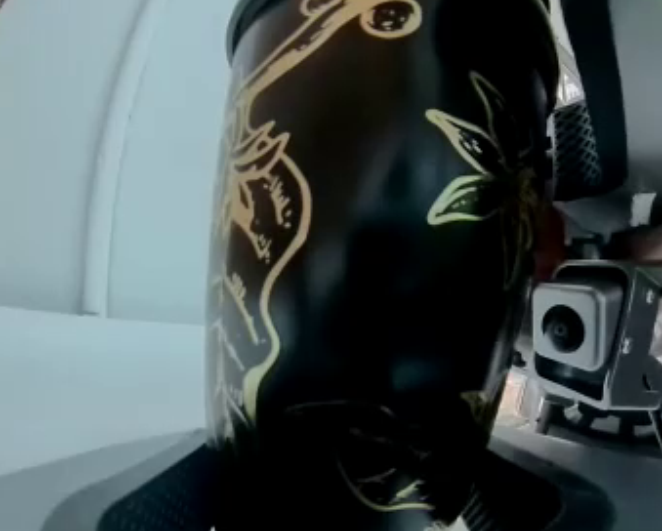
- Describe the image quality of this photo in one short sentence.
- The photo is somewhat soft and blurry, with a cool bluish tint.
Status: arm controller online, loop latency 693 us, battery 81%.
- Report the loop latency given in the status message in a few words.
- 693 us
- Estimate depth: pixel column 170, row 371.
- 29.1 centimeters
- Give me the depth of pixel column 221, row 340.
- 7.8 centimeters
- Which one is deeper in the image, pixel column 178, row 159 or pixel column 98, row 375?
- pixel column 178, row 159
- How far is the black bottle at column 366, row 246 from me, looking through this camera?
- 6.3 centimeters
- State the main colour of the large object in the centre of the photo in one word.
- Black
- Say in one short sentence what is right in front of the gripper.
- A dark, rounded container with gold plant-like line drawings is right in front of the gripper.
